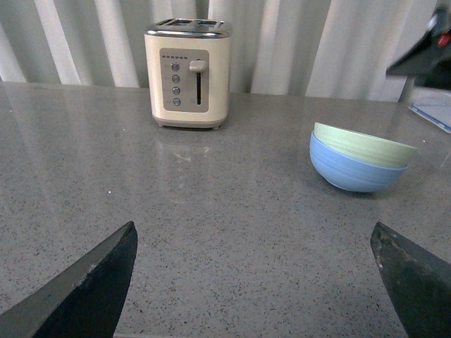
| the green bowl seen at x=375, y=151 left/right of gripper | right |
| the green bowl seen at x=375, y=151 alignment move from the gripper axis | right by 16.8 cm / down by 7.2 cm |
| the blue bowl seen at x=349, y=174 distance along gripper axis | 22.0 cm |
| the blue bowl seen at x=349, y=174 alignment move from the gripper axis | right by 14.5 cm / down by 10.4 cm |
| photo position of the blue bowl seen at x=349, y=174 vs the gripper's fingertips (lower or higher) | higher |
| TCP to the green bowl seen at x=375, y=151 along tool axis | 21.9 cm |
